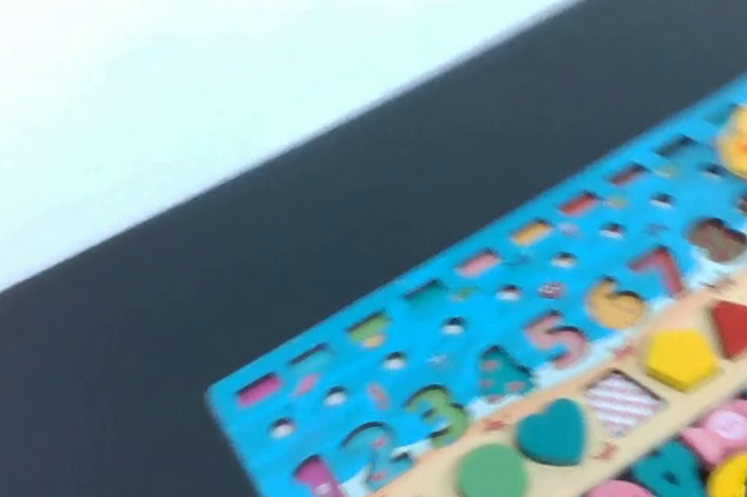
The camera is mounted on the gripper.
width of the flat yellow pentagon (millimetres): 36
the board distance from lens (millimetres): 526
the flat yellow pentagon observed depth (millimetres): 472
